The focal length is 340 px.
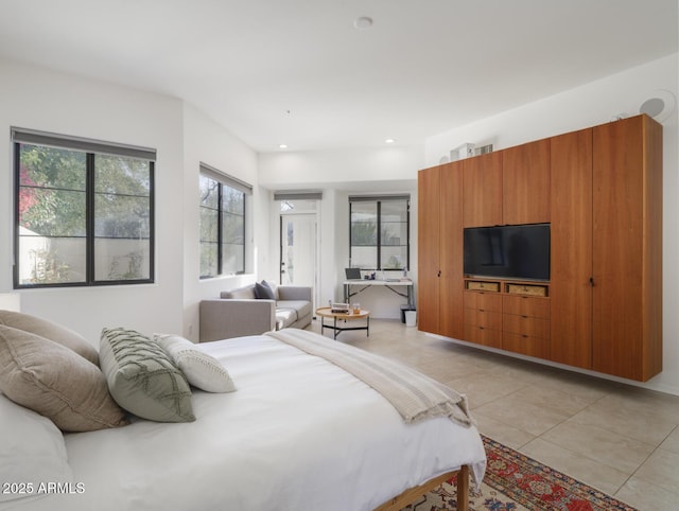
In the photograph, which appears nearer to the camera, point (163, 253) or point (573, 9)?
point (573, 9)

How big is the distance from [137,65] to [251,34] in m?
1.27

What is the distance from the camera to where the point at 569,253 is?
3.24 metres

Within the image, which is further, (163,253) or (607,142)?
(163,253)

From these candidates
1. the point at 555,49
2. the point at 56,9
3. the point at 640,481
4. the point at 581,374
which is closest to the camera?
the point at 640,481

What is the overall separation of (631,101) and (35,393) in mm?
4664

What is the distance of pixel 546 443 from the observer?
7.20 ft

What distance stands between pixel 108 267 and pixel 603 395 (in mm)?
4877

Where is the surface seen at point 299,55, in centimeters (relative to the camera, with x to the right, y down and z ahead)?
(-35, -175, 299)

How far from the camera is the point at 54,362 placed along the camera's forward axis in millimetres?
1128

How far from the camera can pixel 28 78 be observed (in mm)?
3109

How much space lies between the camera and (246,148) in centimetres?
562

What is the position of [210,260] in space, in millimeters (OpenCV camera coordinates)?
(-1800, 67, 4766)

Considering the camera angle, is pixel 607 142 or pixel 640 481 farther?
pixel 607 142

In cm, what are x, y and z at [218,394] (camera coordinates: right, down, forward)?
(-53, 61, 148)

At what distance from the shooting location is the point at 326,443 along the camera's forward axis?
46.4 inches

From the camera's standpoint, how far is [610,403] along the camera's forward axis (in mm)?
2811

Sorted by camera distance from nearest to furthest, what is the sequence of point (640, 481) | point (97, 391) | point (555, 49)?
1. point (97, 391)
2. point (640, 481)
3. point (555, 49)

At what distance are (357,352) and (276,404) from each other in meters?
0.78

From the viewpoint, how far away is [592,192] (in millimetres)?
3074

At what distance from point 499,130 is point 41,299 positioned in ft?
17.2

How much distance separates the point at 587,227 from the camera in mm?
3105

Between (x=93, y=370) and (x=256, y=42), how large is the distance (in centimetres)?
269
